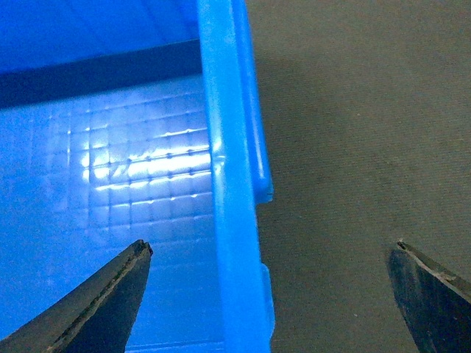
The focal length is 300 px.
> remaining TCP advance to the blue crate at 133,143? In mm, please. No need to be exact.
202 mm ahead.
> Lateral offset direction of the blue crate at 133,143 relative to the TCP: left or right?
left
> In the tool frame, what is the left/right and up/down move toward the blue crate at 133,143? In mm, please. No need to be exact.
It's 122 mm left and 45 mm down in the gripper's frame.
